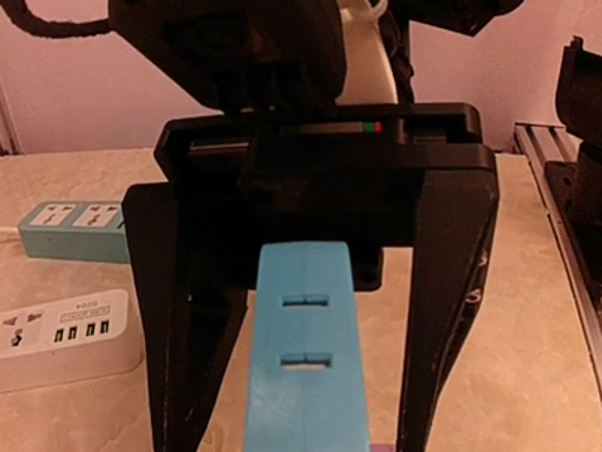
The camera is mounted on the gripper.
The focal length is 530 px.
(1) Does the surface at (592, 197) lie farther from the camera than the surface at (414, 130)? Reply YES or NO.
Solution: YES.
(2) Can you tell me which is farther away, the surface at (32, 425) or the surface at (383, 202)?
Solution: The surface at (32, 425).
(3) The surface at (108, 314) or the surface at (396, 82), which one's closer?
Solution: The surface at (396, 82).
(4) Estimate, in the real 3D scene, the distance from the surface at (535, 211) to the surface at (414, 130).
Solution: 33.9 cm.
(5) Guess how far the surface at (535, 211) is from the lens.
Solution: 43.6 cm.
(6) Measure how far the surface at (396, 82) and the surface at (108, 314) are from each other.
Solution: 24.0 cm.
